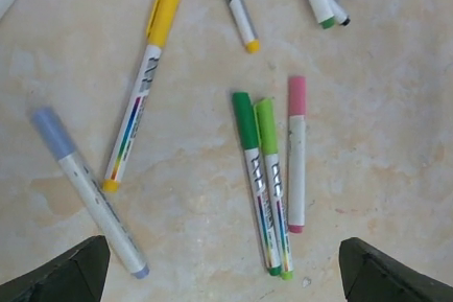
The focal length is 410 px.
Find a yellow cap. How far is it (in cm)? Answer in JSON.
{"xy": [163, 13], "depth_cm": 26.7}
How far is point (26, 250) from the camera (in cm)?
24.6
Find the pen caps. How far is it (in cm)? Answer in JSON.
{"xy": [245, 117], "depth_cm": 29.5}
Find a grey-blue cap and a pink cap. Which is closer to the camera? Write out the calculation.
Grey-blue cap: pixel (50, 132), depth ≈ 24.1 cm
Pink cap: pixel (296, 93), depth ≈ 31.8 cm
Comparison: 24.1 < 31.8
Closer: grey-blue cap
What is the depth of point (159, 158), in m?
0.279
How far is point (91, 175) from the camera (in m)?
0.259
